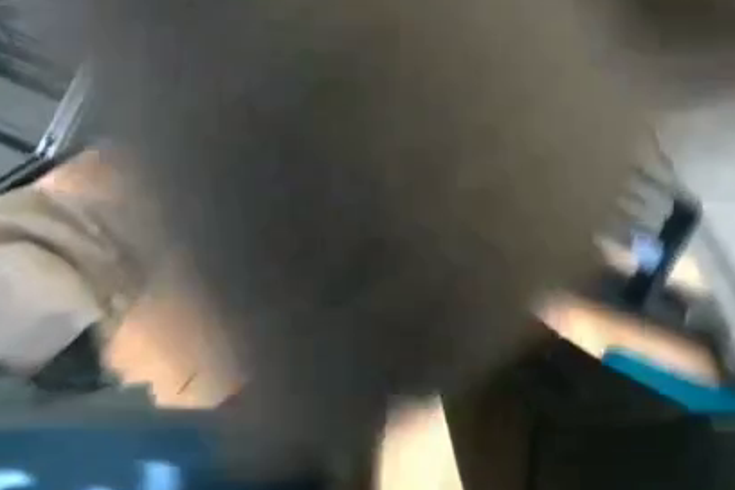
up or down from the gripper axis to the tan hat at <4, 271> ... Down
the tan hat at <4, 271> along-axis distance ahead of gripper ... 230 mm
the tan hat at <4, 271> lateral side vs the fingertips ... Left
